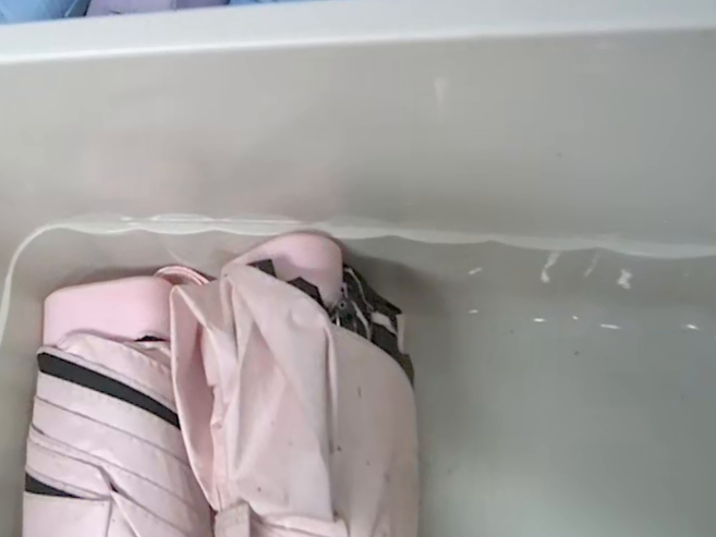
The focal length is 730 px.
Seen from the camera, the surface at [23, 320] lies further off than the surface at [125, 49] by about 9.8 cm.
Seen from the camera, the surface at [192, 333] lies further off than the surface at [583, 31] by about 7.7 cm.
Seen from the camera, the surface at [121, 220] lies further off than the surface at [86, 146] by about 4.9 cm.
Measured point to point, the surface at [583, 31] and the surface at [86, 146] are 13.9 cm apart.
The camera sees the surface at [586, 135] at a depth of 20.0 cm.
